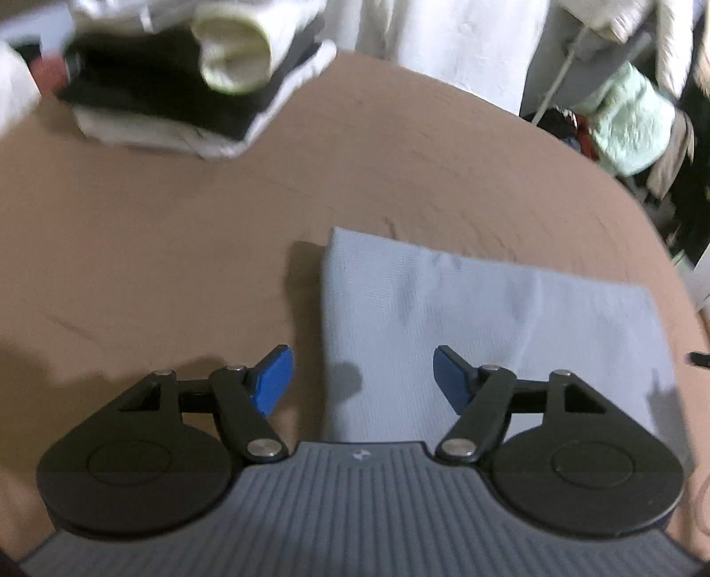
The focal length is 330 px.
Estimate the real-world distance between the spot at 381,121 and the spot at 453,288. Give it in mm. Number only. 296
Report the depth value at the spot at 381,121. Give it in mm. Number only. 434
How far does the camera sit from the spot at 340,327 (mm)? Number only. 220
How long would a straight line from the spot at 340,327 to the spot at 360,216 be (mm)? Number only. 121
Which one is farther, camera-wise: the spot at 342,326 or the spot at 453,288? spot at 453,288
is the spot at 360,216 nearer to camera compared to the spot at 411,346 No
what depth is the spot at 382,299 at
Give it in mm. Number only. 243
